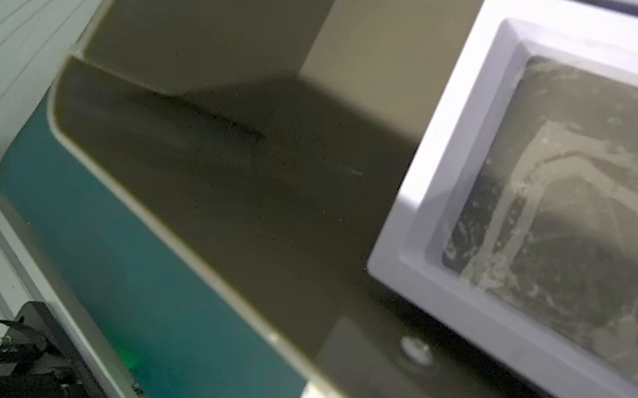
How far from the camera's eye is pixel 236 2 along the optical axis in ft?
0.53

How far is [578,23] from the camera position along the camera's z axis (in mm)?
100

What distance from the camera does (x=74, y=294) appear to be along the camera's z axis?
47.9 cm

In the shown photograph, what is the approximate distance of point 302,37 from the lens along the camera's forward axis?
6.93 inches

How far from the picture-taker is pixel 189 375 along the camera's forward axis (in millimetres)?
379

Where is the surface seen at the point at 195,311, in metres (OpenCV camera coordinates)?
(-0.079, 0.073, 0.389)

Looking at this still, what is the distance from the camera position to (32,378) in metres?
0.41

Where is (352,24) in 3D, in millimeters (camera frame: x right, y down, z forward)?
(12, -55, 170)

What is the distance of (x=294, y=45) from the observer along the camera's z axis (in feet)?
0.58

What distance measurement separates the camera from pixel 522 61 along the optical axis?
11.5 centimetres

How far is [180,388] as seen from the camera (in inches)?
14.98

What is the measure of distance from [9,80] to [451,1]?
57.0cm

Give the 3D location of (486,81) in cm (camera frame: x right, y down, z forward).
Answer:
(4.1, -2.7, 11.5)
